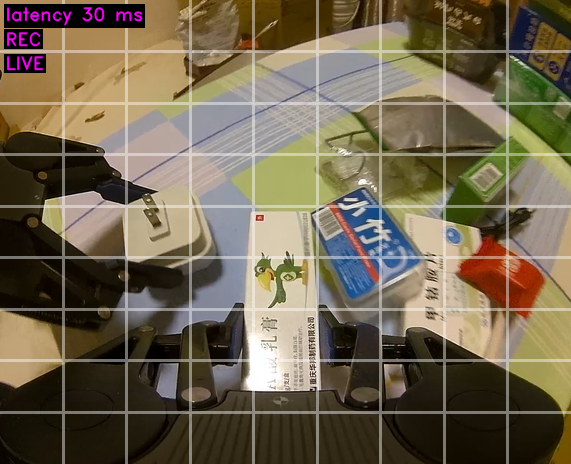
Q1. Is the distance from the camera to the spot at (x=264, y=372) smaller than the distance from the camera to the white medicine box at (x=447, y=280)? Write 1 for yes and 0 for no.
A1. 1

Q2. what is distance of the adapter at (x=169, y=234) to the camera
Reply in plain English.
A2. The z-distance from the camera to the adapter at (x=169, y=234) is 17.9 cm.

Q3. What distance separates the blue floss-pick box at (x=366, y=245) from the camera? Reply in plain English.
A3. The blue floss-pick box at (x=366, y=245) is at a depth of 17.1 cm.

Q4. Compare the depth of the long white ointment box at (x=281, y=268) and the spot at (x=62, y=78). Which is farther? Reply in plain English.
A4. Comparing the spot at (x=62, y=78) and the long white ointment box at (x=281, y=268), the more distant object is the spot at (x=62, y=78).

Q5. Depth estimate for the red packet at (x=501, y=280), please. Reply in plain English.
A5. In camera coordinates, the red packet at (x=501, y=280) has a depth of 15.5 cm.

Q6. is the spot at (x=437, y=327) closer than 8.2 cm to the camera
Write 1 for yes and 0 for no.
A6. 0

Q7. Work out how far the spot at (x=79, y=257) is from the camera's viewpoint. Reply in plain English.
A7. The spot at (x=79, y=257) has a depth from the camera of 12.3 cm.

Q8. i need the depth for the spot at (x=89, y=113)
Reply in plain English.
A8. The distance from the camera to the spot at (x=89, y=113) is 91.1 cm.

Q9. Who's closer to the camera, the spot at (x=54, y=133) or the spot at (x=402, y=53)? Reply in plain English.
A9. Out of the spot at (x=54, y=133) and the spot at (x=402, y=53), closest to the camera is the spot at (x=402, y=53).

